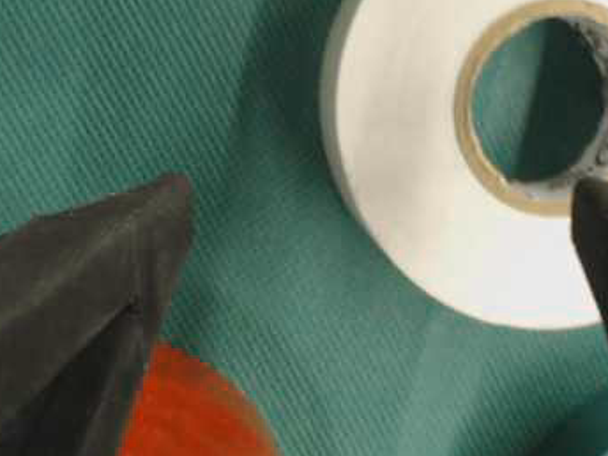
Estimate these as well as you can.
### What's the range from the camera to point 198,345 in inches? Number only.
8.0

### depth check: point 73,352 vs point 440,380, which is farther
point 440,380

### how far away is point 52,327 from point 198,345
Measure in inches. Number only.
3.5

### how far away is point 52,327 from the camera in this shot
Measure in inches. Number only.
4.5

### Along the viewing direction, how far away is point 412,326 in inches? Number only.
8.2

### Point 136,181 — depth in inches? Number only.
7.7

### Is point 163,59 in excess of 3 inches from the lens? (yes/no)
Yes.

